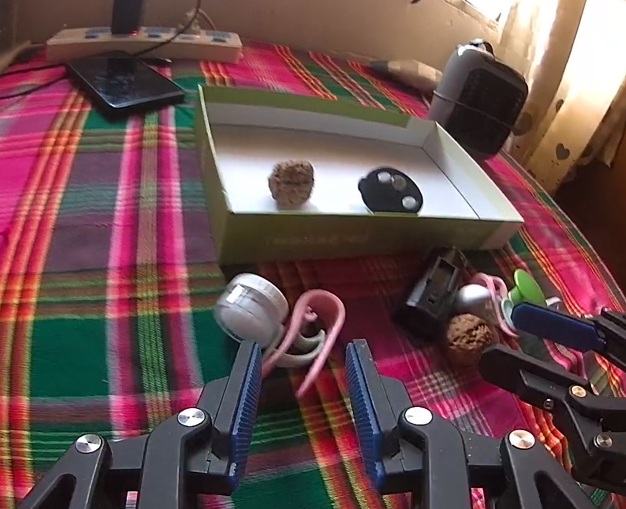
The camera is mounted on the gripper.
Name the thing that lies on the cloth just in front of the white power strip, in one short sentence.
A black phone lies just in front of the power strip.
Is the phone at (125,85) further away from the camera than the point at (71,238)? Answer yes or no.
yes
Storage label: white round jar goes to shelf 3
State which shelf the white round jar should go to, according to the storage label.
Shelf 3
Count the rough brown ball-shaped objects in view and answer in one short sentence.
There are two rough brown ball-shaped objects.
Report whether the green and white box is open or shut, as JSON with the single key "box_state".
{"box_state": "open"}
